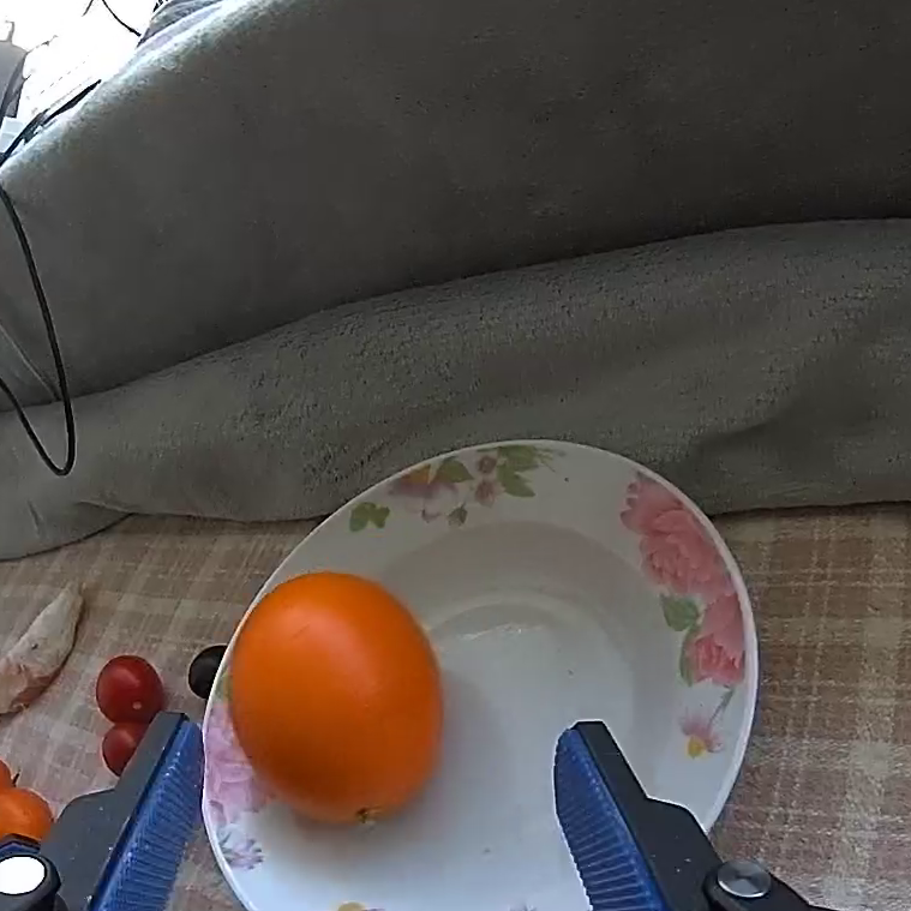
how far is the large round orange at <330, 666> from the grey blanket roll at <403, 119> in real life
17.2 cm

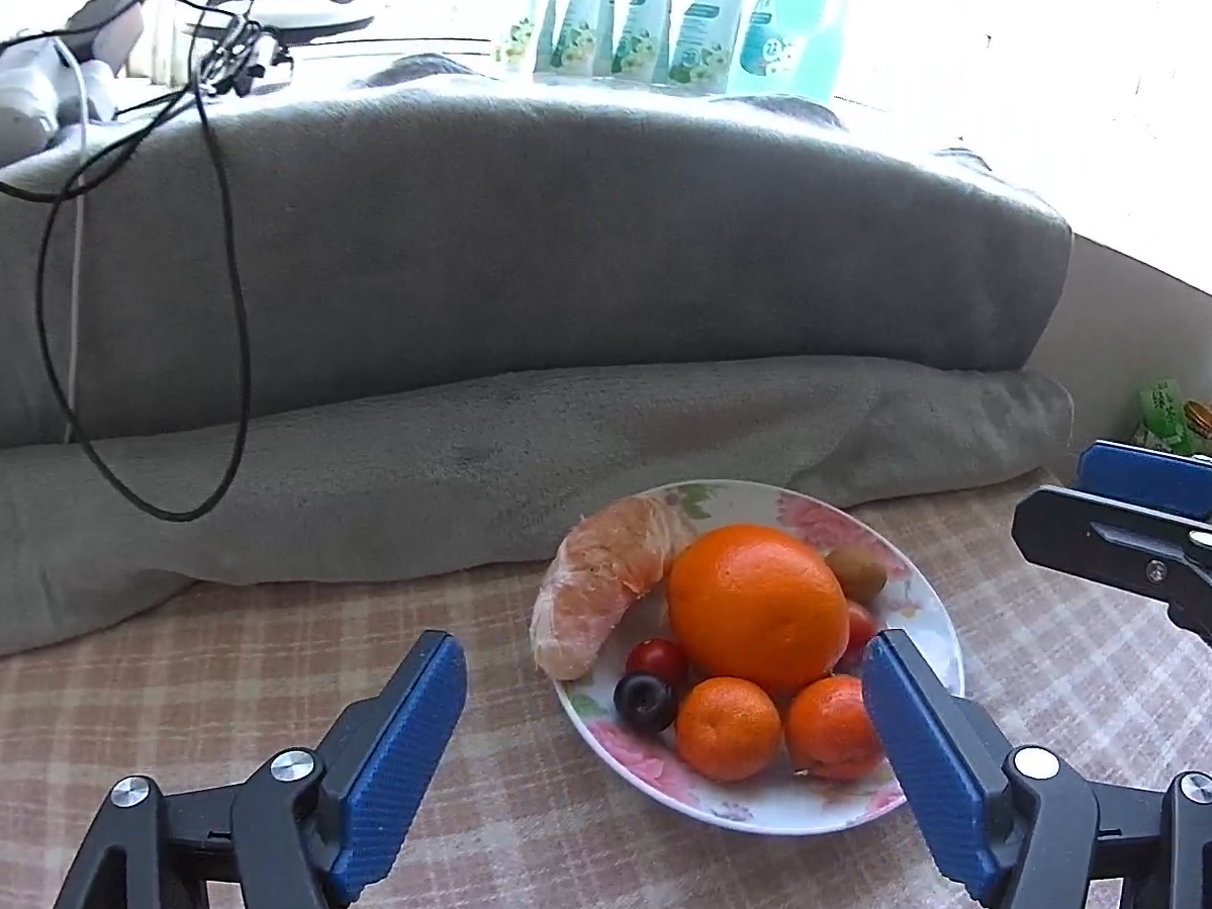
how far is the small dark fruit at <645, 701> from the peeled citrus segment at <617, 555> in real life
5.6 cm

